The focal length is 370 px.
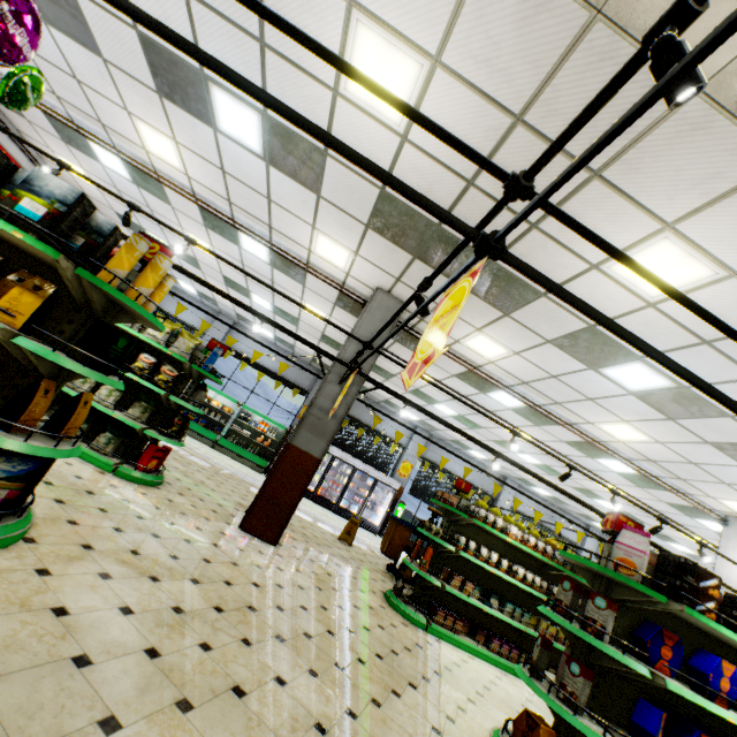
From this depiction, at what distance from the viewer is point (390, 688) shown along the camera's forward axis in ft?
11.7

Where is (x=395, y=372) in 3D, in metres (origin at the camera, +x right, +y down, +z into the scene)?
(0.86, 0.13, 11.70)

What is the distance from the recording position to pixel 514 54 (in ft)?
9.66

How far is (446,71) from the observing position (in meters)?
3.29

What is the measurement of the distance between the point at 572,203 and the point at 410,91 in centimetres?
199

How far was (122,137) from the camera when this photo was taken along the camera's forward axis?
6988 millimetres

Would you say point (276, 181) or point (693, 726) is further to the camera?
point (276, 181)

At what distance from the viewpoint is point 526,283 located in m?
5.21

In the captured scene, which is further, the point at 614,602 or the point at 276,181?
the point at 276,181

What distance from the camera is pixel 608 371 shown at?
241 inches

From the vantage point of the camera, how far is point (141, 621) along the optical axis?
262cm

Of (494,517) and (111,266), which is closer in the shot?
(111,266)

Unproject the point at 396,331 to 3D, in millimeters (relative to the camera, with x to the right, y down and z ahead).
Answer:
(261, -347, 3412)

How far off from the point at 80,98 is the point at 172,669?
8759mm

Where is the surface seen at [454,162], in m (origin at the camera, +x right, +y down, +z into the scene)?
(0.95, -2.27, 4.06)

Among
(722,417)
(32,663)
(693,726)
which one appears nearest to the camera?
(32,663)

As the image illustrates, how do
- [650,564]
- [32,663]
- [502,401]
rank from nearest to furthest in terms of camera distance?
[32,663] → [650,564] → [502,401]

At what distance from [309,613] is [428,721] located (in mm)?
1580

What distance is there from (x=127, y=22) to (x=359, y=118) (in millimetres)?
3221

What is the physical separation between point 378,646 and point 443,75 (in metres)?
6.06

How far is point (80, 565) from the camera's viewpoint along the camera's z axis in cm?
287

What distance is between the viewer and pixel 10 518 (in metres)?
2.70

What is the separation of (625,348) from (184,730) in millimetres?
6283
